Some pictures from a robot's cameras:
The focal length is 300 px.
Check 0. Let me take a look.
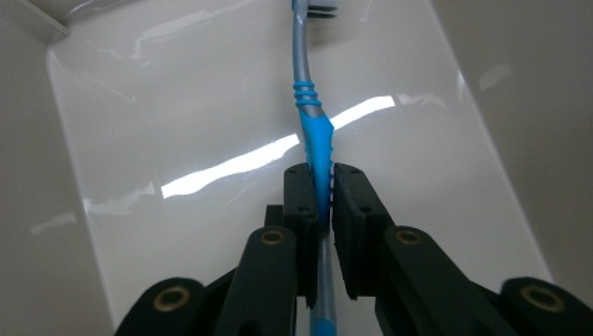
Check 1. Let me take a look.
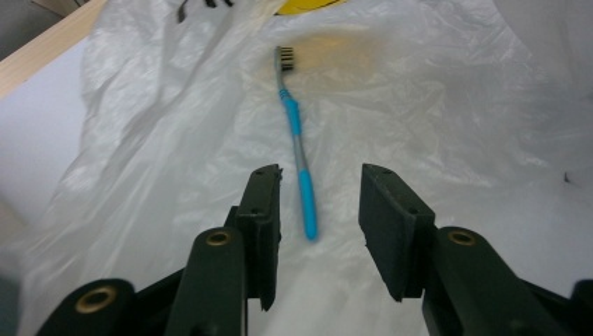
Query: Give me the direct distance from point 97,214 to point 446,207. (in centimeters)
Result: 25.0 cm
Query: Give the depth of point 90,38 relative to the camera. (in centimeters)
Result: 22.7 cm
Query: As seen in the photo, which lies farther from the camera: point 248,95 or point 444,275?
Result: point 248,95
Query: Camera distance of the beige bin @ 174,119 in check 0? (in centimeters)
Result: 13.3 cm
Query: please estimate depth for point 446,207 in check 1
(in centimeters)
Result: 20.5 cm
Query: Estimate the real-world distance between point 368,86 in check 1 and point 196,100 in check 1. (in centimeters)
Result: 15.1 cm
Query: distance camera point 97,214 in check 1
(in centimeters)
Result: 22.2 cm
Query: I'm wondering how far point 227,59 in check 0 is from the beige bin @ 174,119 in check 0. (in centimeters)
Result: 3.6 cm
